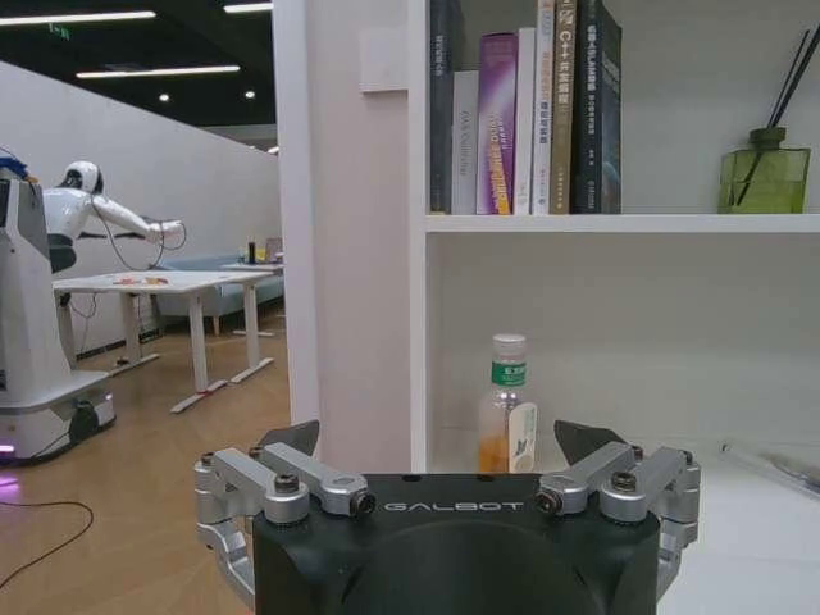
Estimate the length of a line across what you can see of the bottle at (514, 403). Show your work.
Actual span ~ 6.1 cm
Edge pixels: (481, 403), (533, 404)
Span in pixels = sqrt((533 - 481)**2 + (404 - 403)**2) = 52 px
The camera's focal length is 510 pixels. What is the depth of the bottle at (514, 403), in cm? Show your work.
Depth = focal length * actual span / span in pixels = 510 * 6.1 / 52 = 59.8 cm
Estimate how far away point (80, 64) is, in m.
5.820
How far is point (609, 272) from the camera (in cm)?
76.6
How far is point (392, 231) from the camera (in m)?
0.806
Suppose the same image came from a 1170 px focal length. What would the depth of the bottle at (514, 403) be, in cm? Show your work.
Depth = focal length * actual span / span in pixels = 1170 * 6.1 / 52 = 137.2 cm
